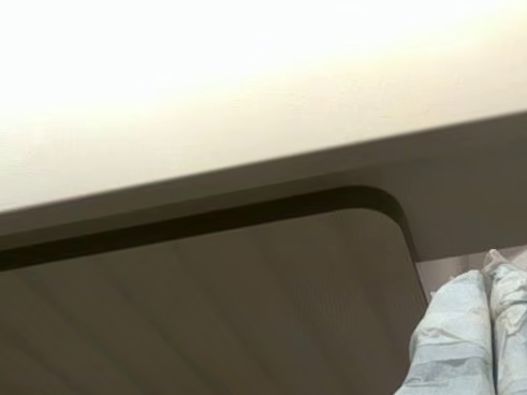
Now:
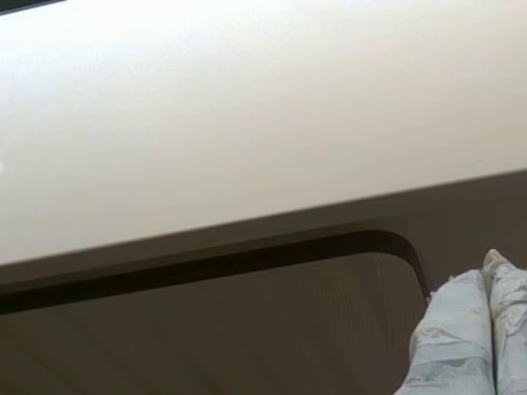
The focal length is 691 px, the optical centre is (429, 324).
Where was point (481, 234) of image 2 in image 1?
[471, 191]
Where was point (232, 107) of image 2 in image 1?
[206, 57]
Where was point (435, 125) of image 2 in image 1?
[421, 69]
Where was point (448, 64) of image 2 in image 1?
[436, 9]
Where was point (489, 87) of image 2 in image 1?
[481, 30]
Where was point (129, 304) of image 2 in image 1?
[94, 266]
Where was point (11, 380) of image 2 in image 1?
out of view
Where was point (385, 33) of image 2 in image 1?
out of view
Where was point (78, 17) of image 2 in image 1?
out of view
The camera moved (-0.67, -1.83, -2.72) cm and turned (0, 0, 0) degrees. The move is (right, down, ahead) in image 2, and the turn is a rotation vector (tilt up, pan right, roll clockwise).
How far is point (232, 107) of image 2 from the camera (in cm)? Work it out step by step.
Match in image 1: (206, 57)
Lens distortion: small
With the camera's turn undone = (206, 57) rotated by (0, 0, 0) degrees = (206, 57)
Shift in y = 57 - 107 = -50 px
Pixels from centre = 57 - 324 = -267 px
Depth = (focal length * move down - pixels from centre * move ahead) / shift = (691 * (-1.83) - (-267) * (-2.72)) / (-50) = (-1264.53 - 726.24) / (-50) = -1990.77 / (-50) = 39.8 cm
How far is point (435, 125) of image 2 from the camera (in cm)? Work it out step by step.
Match in image 1: (421, 69)
Lens distortion: small
With the camera's turn undone = (421, 69) rotated by (0, 0, 0) degrees = (421, 69)
Shift in y = 69 - 125 = -56 px
Pixels from centre = 69 - 324 = -255 px
Depth = (focal length * move down - pixels from centre * move ahead) / shift = (691 * (-1.83) - (-255) * (-2.72)) / (-56) = (-1264.53 - 693.6) / (-56) = -1958.13 / (-56) = 35.0 cm
